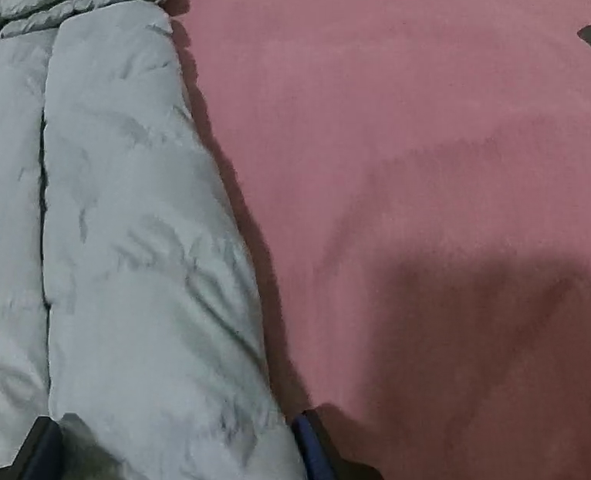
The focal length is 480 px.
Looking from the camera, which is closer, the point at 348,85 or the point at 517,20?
the point at 348,85

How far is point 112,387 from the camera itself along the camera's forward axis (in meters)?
0.102

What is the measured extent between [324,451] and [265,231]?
0.082 meters

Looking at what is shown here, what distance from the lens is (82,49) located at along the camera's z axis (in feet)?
0.688

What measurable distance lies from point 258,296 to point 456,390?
62 millimetres

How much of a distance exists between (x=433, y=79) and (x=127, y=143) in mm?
139

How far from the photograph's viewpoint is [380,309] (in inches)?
5.48

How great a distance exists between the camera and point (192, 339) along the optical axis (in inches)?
4.22

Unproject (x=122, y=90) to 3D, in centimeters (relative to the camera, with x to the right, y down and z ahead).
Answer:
(-6.9, -6.5, 18.3)

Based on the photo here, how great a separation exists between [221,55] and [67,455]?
0.646 ft

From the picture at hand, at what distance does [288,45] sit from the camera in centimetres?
22.7

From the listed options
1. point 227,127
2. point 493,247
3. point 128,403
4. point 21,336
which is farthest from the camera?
point 227,127

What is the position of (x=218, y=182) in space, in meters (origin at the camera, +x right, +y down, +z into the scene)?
(-0.025, -0.019, 0.155)

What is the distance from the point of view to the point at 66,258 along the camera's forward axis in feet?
0.438

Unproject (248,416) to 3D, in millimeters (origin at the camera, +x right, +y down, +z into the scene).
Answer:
(-9, 38, 97)

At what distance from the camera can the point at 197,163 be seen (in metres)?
0.155

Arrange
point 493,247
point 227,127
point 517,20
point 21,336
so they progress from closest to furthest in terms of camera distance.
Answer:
point 21,336
point 493,247
point 227,127
point 517,20

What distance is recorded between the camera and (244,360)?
0.355 feet

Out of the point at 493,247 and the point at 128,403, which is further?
the point at 493,247

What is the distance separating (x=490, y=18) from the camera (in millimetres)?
248

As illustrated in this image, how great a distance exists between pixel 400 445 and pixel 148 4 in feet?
0.805

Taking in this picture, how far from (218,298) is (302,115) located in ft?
0.334

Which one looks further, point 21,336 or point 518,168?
point 518,168
